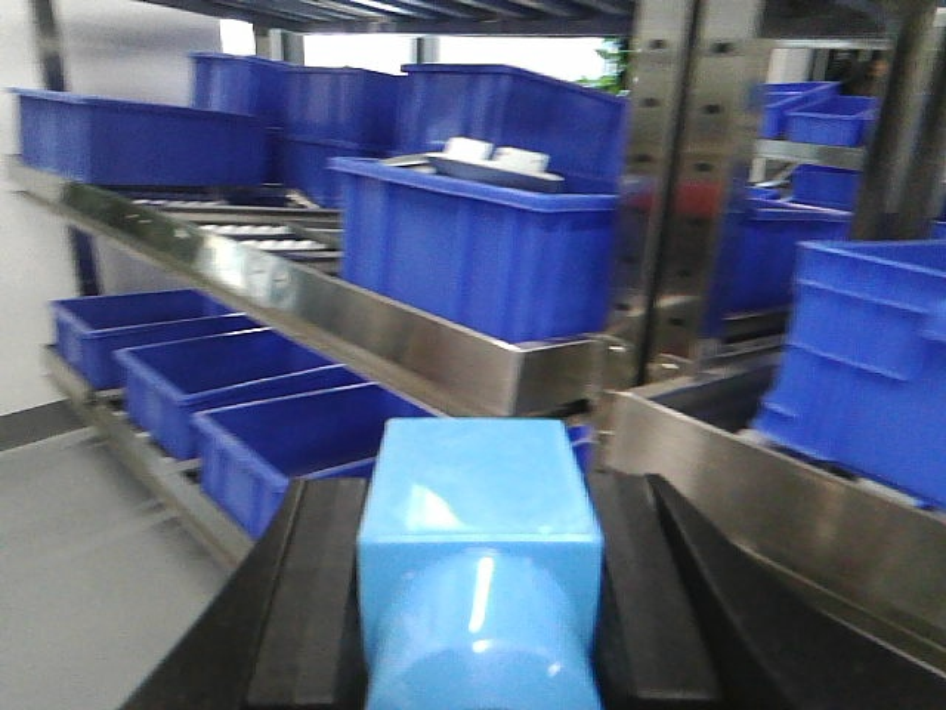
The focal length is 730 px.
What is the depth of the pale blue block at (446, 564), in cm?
9.3
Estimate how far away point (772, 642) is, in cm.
7.5
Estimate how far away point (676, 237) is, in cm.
72.2
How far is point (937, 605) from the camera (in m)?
0.475
